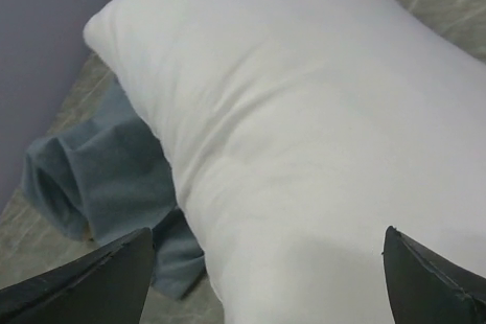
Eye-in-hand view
Input: Is the pillowcase located at <96, 181> at a distance of less than 200 mm from the tips of the gripper fingers? Answer yes or no.
Output: No
Input: Compute the lateral displacement of the pillow located at <336, 149> from the center of the fingertips. I need it in millimetres. No need to be exact.
Output: Right: 35 mm
Input: How far forward of the tool tip is the pillow located at <336, 149>, along the tool axis, in millimetres? No need to be exact.
Output: Roughly 82 mm
